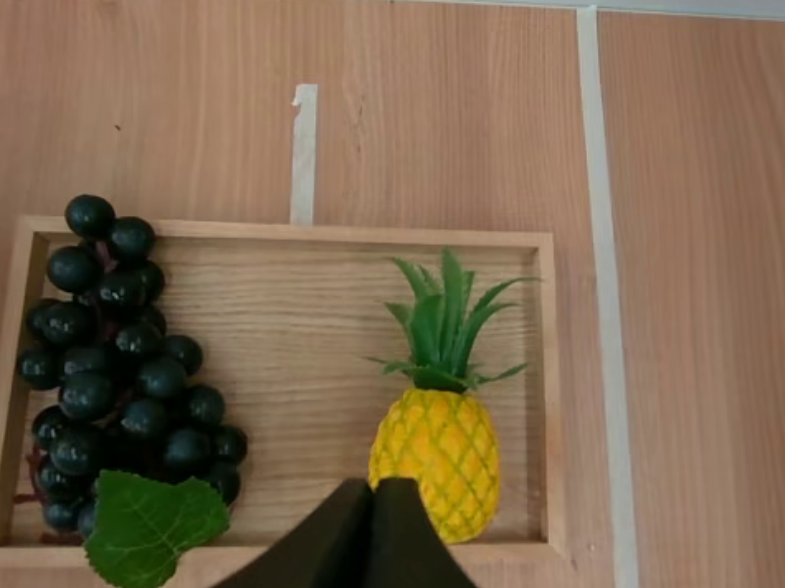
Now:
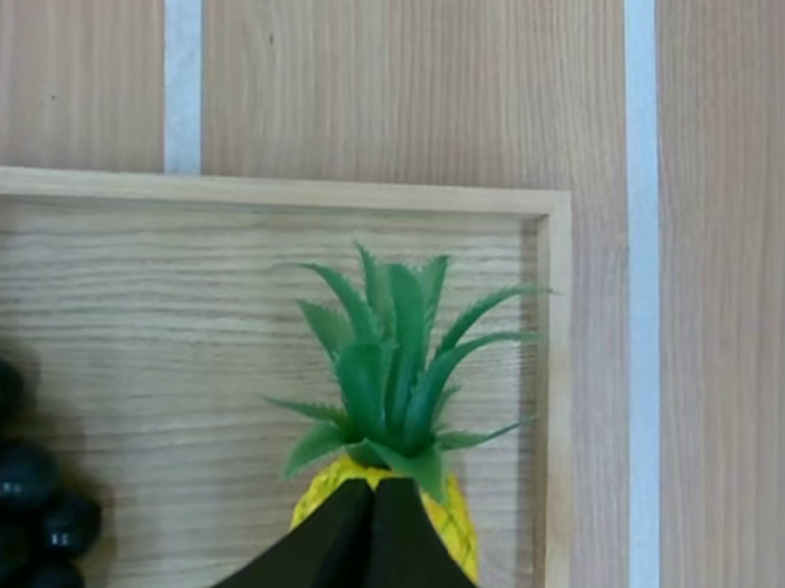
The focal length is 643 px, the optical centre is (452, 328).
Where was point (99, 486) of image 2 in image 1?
[245, 427]
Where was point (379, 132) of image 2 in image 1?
[427, 204]
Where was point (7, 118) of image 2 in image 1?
[195, 197]
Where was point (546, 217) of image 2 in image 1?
[537, 249]
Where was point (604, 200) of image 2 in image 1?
[577, 245]
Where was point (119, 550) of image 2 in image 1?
[255, 471]
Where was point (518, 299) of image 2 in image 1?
[521, 306]
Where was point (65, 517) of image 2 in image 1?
[228, 436]
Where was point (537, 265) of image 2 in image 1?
[533, 283]
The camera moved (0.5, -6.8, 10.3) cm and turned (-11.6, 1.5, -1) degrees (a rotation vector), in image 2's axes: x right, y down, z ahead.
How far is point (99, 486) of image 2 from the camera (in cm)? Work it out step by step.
Same point in image 1: (245, 427)
Lens distortion: small
With the camera's turn undone = (245, 427) rotated by (11.6, -1.5, 1) degrees = (228, 293)
Shift in y = 293 − 486 = -193 px
Pixels from centre = 293 − 328 = -35 px
Depth = (focal length × move down − pixels from centre × move ahead) / shift = (643 × (-6.8) − (-35) × 10.3) / (-193) = (-4372.4 − (-360.5)) / (-193) = -4011.9 / (-193) = 20.8 cm
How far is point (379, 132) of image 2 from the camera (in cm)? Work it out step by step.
Same point in image 1: (427, 204)
Lens distortion: small
With the camera's turn undone = (427, 204) rotated by (11.6, -1.5, 1) degrees = (411, 61)
Shift in y = 61 − 132 = -71 px
Pixels from centre = 61 − 328 = -267 px
Depth = (focal length × move down − pixels from centre × move ahead) / shift = (643 × (-6.8) − (-267) × 10.3) / (-71) = (-4372.4 − (-2750.1)) / (-71) = -1622.3 / (-71) = 22.8 cm
